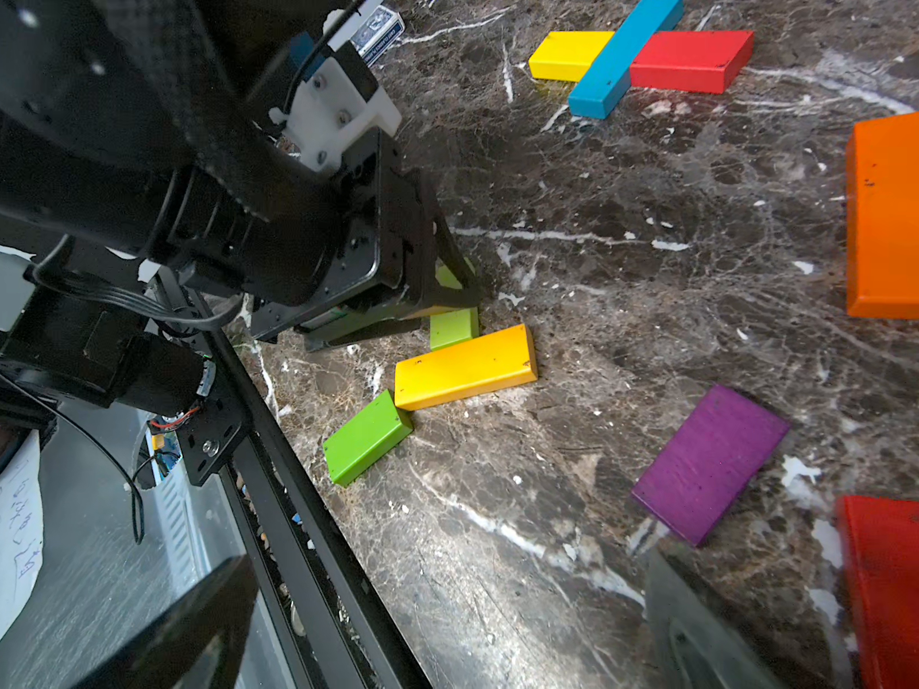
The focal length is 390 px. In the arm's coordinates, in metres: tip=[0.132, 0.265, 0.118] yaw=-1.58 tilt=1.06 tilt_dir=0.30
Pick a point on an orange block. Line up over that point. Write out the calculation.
Orange block: pixel (889, 159)
Spot straight below the gripper: (556, 583)
Offset right in the picture ≈ 0.169 m
Offset up in the picture ≈ 0.150 m
Picture right, in the arm's axes = (cos(yaw), sin(yaw)) = (cos(-1.58), sin(-1.58)) = (-0.009, -1.000)
Picture up, in the arm's axes = (-sin(yaw), cos(yaw)) = (1.000, -0.009)
Move = offset right × picture right + offset up × picture up = 0.169 × (-0.009, -1.000) + 0.150 × (1.000, -0.009) = (0.148, -0.170) m
Target = tip + move = (0.132, 0.265) + (0.148, -0.170) = (0.280, 0.095) m
Length of the move = √(0.148² + (-0.170)²) = 0.225 m
Lined up before moving (within 0.02 m)? 0.225 ≥ 0.02, so no
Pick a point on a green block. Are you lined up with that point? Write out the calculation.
Green block: pixel (365, 438)
Spot straight below the gripper: (556, 583)
Offset right in the picture ≈ -0.109 m
Offset up in the picture ≈ 0.075 m
Picture right, in the arm's axes = (cos(yaw), sin(yaw)) = (cos(-1.58), sin(-1.58)) = (-0.009, -1.000)
Picture up, in the arm's axes = (-sin(yaw), cos(yaw)) = (1.000, -0.009)
Move = offset right × picture right + offset up × picture up = -0.109 × (-0.009, -1.000) + 0.075 × (1.000, -0.009) = (0.076, 0.108) m
Target = tip + move = (0.132, 0.265) + (0.076, 0.108) = (0.208, 0.373) m
Length of the move = √(0.076² + 0.108²) = 0.132 m
Lined up (within 0.02 m)? 0.132 ≥ 0.02, so no
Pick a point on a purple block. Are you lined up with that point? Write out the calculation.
Purple block: pixel (729, 436)
Spot straight below the gripper: (556, 583)
Offset right in the picture ≈ 0.081 m
Offset up in the picture ≈ 0.048 m
Picture right, in the arm's axes = (cos(yaw), sin(yaw)) = (cos(-1.58), sin(-1.58)) = (-0.009, -1.000)
Picture up, in the arm's axes = (-sin(yaw), cos(yaw)) = (1.000, -0.009)
Move = offset right × picture right + offset up × picture up = 0.081 × (-0.009, -1.000) + 0.048 × (1.000, -0.009) = (0.047, -0.081) m
Target = tip + move = (0.132, 0.265) + (0.047, -0.081) = (0.179, 0.184) m
Length of the move = √(0.047² + (-0.081)²) = 0.094 m
Lined up (within 0.02 m)? 0.094 ≥ 0.02, so no
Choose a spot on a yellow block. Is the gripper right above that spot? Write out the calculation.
Yellow block: pixel (491, 362)
Spot straight below the gripper: (556, 583)
Offset right in the picture ≈ -0.020 m
Offset up in the picture ≈ 0.104 m
Picture right, in the arm's axes = (cos(yaw), sin(yaw)) = (cos(-1.58), sin(-1.58)) = (-0.009, -1.000)
Picture up, in the arm's axes = (-sin(yaw), cos(yaw)) = (1.000, -0.009)
Move = offset right × picture right + offset up × picture up = -0.020 × (-0.009, -1.000) + 0.104 × (1.000, -0.009) = (0.104, 0.019) m
Target = tip + move = (0.132, 0.265) + (0.104, 0.019) = (0.236, 0.284) m
Length of the move = √(0.104² + 0.019²) = 0.106 m
Lined up (within 0.02 m)? 0.106 ≥ 0.02, so no
